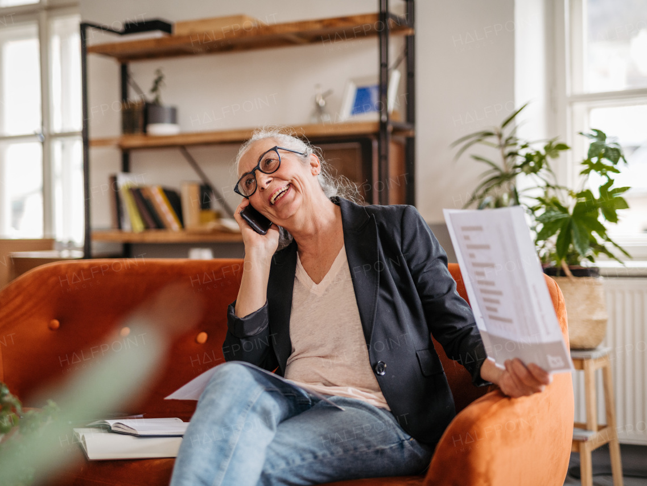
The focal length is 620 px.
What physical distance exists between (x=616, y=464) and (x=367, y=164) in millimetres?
1490

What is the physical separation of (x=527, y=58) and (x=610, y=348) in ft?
4.18

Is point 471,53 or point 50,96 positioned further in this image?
point 50,96

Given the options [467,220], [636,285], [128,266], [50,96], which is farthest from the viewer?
[50,96]

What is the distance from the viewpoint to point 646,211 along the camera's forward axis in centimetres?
277

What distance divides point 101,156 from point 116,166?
0.11m

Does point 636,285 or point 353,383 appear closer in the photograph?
point 353,383

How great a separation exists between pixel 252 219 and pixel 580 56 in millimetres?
1973

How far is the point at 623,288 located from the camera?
254cm

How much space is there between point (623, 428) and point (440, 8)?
1924mm

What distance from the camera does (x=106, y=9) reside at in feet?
11.2

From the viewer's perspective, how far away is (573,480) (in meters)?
2.37

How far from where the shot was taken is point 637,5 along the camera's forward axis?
2750mm

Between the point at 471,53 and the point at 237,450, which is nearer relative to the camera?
the point at 237,450

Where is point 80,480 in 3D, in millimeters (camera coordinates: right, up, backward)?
(-572, -559, -1461)

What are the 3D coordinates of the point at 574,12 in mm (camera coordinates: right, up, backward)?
(1137, 1041, -2833)

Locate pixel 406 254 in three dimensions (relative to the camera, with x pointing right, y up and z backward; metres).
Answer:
(0.19, -0.03, -1.46)

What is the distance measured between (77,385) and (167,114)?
1604mm

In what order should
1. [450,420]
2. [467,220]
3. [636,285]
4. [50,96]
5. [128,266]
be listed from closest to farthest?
[467,220]
[450,420]
[128,266]
[636,285]
[50,96]

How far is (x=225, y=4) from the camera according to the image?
124 inches

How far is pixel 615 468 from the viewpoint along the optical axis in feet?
7.43

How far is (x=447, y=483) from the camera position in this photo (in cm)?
112

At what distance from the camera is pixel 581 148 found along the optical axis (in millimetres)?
2865
